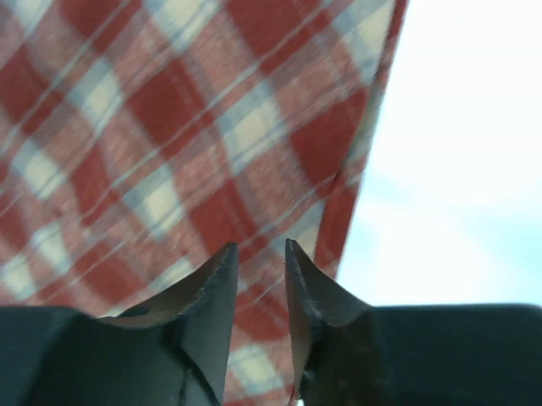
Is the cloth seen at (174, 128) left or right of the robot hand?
left
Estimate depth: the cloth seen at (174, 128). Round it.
23 cm
